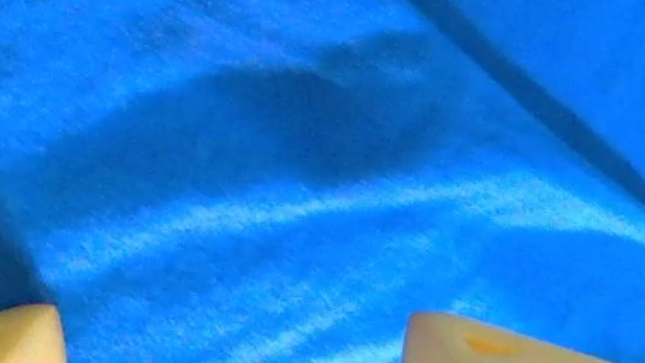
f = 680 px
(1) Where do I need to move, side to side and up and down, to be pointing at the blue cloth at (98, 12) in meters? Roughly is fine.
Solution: left: 0.02, up: 0.05
